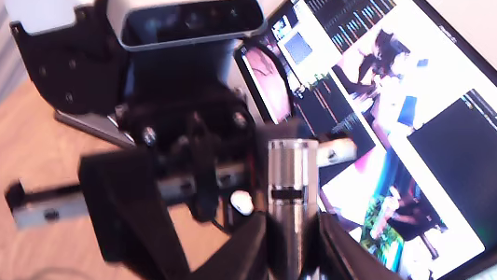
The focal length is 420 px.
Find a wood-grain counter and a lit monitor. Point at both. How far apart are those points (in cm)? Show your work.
Wood-grain counter: pixel (36, 142), depth ≈ 59.2 cm
Lit monitor: pixel (447, 153), depth ≈ 61.9 cm
Difference in the image plane ≈ 58.0 cm
Depth difference = 61.9 - 59.2 = 2.7 cm
Straight-line distance = √(difference in the image plane² + depth difference²) = √(58.0² + 2.7²) = 58.1 cm
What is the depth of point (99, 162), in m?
0.184
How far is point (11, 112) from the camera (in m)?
0.596
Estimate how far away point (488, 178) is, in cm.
57.7
